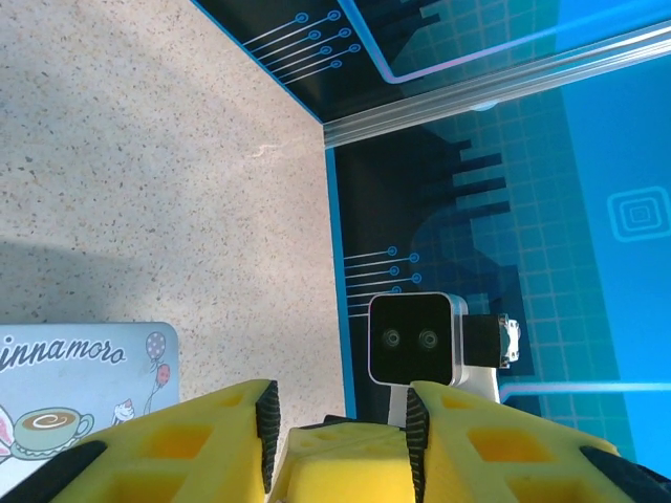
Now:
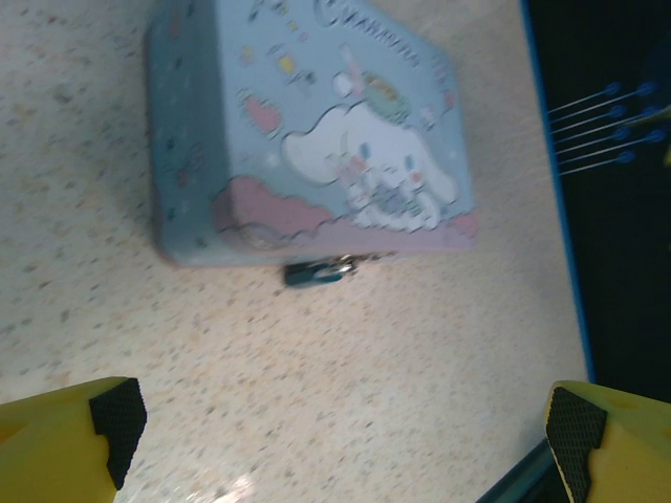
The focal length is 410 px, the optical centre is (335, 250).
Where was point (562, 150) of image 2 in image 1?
[352, 295]
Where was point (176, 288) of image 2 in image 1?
out of view
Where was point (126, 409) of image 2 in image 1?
on the gripper
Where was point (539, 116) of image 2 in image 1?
[332, 268]
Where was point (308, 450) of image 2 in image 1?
out of view
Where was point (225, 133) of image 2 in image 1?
out of view
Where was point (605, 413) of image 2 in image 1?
on the gripper
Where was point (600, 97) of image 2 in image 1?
[383, 256]
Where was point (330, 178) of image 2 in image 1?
out of view
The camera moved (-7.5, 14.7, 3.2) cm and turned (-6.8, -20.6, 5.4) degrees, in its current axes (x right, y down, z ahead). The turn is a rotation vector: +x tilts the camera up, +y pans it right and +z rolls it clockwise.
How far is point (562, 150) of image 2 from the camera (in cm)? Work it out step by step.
Match in image 1: (352, 295)
Lens distortion: small
With the camera's turn undone = (352, 295) rotated by (6.8, 20.6, -5.4) degrees = (510, 238)
Parallax in y = 238 − 150 = 88 px
Pixels from centre = 238 − 250 = -12 px
Depth = (focal length × move down − pixels from centre × move ahead) / parallax = (410 × 14.7 − (-12) × 3.2) / 88 = (6027 − (-38.4)) / 88 = 6065.4 / 88 = 68.9 cm
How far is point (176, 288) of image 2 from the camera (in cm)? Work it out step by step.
Match in image 1: out of view, so can't triangulate
Depth ≈ 19.2 cm
